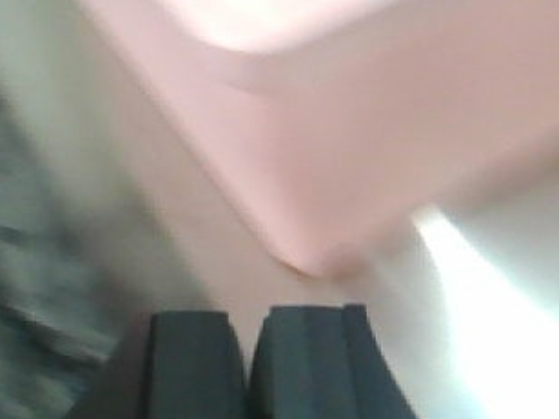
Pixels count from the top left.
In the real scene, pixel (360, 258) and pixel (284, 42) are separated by 101 mm, point to point.
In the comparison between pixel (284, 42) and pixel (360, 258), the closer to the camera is pixel (284, 42).
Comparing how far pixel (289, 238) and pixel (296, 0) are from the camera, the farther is pixel (296, 0).
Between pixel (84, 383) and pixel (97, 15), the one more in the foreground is pixel (84, 383).
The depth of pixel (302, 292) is 290 mm.
